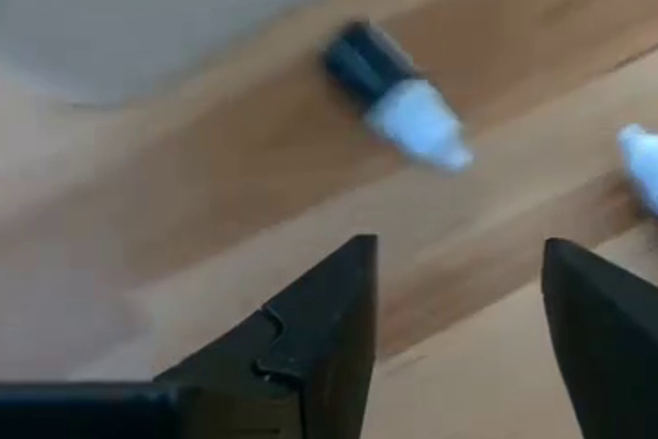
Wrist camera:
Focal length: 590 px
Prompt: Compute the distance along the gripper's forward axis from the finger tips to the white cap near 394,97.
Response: approximately 6.1 cm

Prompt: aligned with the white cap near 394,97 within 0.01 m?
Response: no

